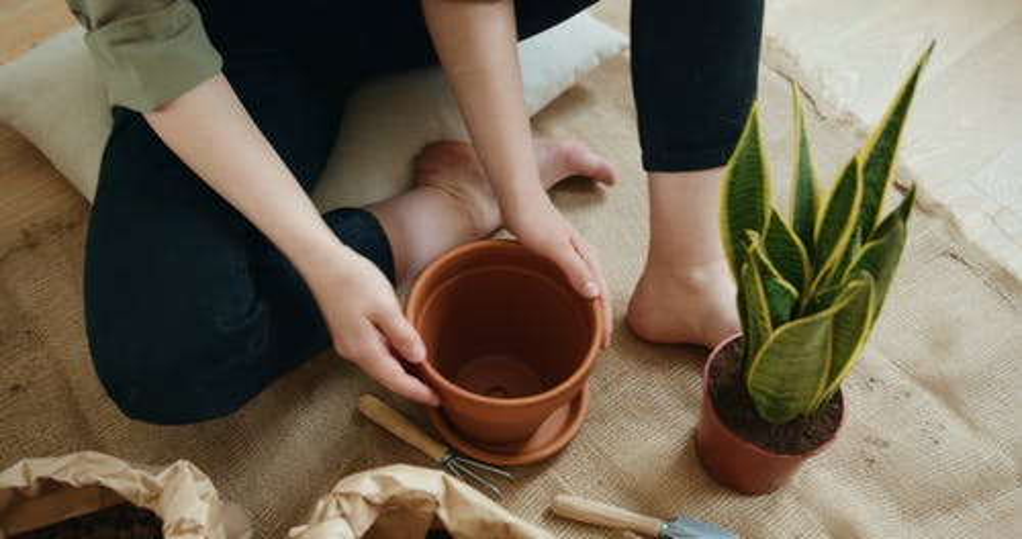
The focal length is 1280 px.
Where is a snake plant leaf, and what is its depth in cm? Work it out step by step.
Location: (886, 148)
Edges: (859, 227), (931, 43)
Span in the image = √((931 − 859)² + (227 − 43)²) = 198 px
Actual span ≈ 15.0 cm
Distance = focal length × actual span ÷ span in the image = 1280 × 15.0 ÷ 198 = 97.0 cm
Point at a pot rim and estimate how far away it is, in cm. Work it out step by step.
Location: (491, 401)
Edges: (420, 276), (583, 384)
Span in the image = √((583 − 420)² + (384 − 276)²) = 196 px
Actual span ≈ 17.0 cm
Distance = focal length × actual span ÷ span in the image = 1280 × 17.0 ÷ 196 = 111.0 cm
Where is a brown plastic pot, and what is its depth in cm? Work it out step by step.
Location: (501, 339)
Edges: (471, 243), (532, 433)
Span in the image = √((532 − 471)² + (433 − 243)²) = 200 px
Actual span ≈ 18.3 cm
Distance = focal length × actual span ÷ span in the image = 1280 × 18.3 ÷ 200 = 117.1 cm
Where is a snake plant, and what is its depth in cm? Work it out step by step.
Location: (812, 262)
Edges: (775, 421), (931, 45)
Span in the image = √((931 − 775)² + (421 − 45)²) = 407 px
Actual span ≈ 31.5 cm
Distance = focal length × actual span ÷ span in the image = 1280 × 31.5 ÷ 407 = 99.1 cm
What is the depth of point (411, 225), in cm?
125.6
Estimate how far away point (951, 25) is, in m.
1.58
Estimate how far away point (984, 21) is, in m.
1.58
